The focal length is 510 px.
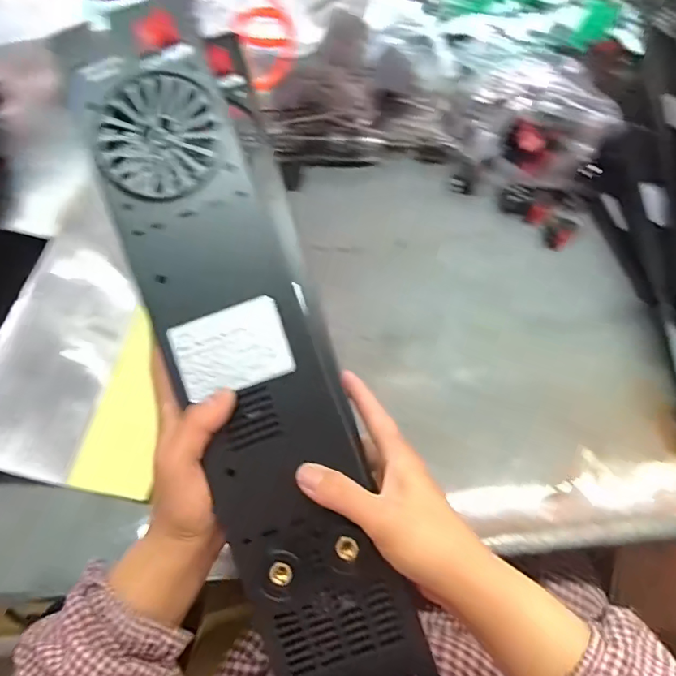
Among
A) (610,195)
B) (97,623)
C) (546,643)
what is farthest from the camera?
(610,195)

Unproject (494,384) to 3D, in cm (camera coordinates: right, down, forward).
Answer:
(16.7, 5.0, 55.2)

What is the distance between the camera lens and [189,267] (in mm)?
335

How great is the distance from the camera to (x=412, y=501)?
12.24 inches

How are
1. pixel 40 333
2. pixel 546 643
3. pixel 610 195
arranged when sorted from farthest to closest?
pixel 610 195 > pixel 40 333 > pixel 546 643

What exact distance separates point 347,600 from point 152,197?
0.287 metres

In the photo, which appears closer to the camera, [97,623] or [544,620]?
[544,620]

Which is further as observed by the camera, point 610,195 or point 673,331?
point 610,195

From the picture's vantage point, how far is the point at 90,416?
20.44 inches

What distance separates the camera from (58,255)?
0.507m

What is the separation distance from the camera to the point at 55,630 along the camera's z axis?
31.6cm

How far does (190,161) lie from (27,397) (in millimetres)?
295

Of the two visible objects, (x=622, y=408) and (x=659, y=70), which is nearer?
(x=622, y=408)

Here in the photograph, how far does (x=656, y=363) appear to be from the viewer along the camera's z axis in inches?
20.73

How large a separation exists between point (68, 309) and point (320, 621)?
1.274 feet

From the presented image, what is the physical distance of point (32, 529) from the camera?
18.55 inches

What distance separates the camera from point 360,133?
0.676m

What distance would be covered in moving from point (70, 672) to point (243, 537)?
12.8cm

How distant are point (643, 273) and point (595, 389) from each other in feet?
0.471

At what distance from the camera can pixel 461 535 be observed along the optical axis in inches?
11.96

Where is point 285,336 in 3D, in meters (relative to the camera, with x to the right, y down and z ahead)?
(-0.035, -0.001, 0.332)

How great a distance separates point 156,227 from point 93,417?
276 millimetres

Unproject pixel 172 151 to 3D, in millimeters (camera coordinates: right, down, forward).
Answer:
(-109, -122, 340)
